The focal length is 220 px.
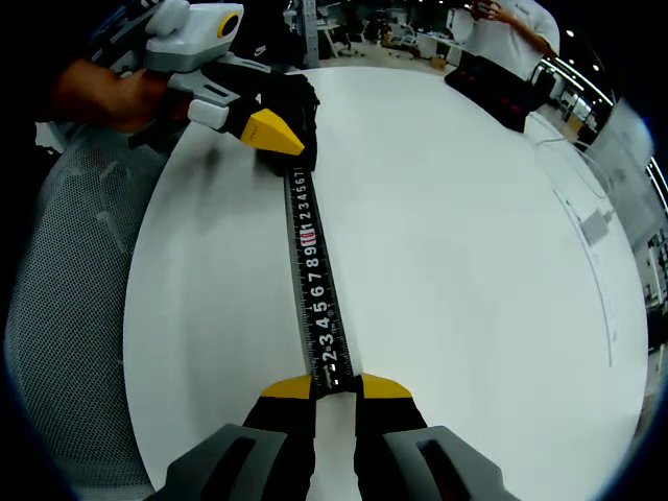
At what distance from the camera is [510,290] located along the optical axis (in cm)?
14.5

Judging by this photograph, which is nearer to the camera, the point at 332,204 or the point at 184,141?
the point at 332,204

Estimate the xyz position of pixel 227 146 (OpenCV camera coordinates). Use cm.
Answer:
(-14.2, -15.4, 23.3)

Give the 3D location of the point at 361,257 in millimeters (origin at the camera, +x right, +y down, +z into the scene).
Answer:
(18, -6, 160)

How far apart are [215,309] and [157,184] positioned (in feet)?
0.74

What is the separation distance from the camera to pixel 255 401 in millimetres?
120

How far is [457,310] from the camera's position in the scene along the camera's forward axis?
142 mm

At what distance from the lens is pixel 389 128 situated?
9.00 inches

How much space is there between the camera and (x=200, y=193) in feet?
0.65

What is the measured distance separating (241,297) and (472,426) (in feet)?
0.65

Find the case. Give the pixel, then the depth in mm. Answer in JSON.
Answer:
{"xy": [295, 116], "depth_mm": 160}

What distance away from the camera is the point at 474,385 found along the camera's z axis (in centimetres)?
11.9

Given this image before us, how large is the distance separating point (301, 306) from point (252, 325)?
4.2cm

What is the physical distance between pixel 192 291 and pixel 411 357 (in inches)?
6.73

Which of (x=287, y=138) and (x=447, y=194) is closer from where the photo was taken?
(x=287, y=138)

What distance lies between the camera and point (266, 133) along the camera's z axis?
0.15 m

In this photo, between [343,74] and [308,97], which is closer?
[308,97]

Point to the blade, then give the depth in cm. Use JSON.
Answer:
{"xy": [310, 282], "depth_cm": 13.0}

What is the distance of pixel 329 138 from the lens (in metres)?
0.22
